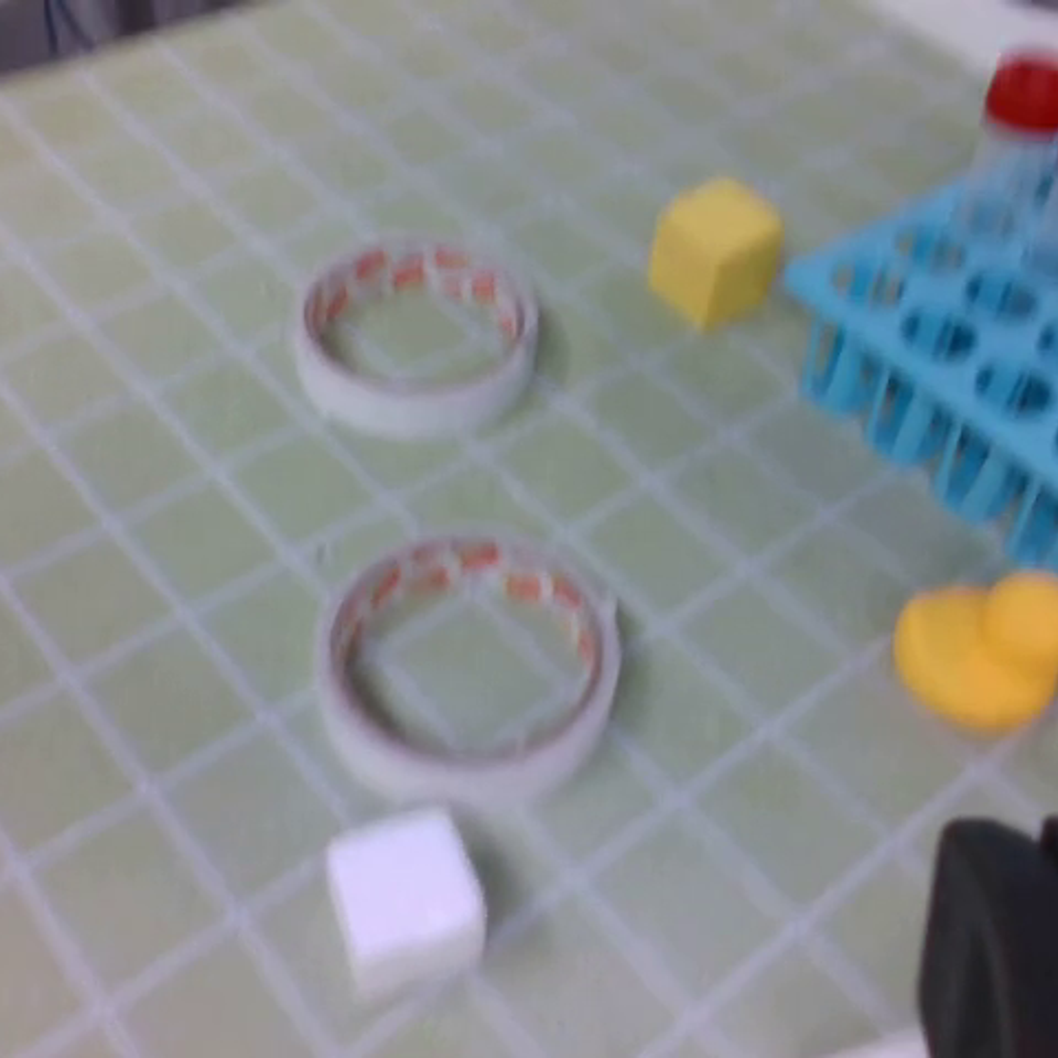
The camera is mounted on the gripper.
Operator: With the rack at (988,375) as the reference, is the small white cube at (404,891) to its left or right in the image?
Robot: Left.
Operator: Is the small white cube at (404,891) broader than 70 millimeters? (Y/N)
Robot: N.
Operator: On the screen, to get to the rack at (988,375), which vertical direction does the small white cube at (404,891) need to take?
Robot: Up.
